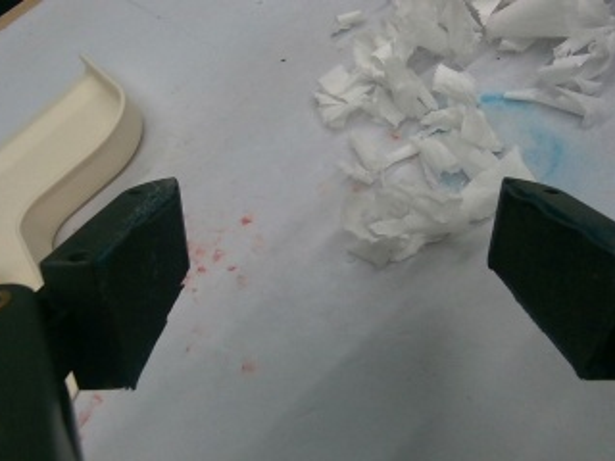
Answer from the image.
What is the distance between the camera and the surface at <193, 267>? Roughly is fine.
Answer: Its depth is about 17 centimetres.
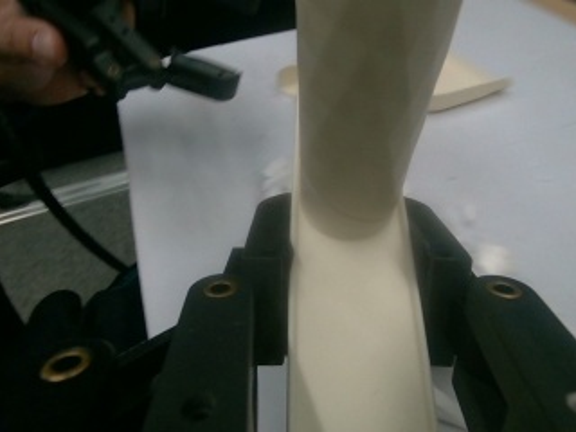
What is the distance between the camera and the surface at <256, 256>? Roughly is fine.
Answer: Its depth is about 8 centimetres.
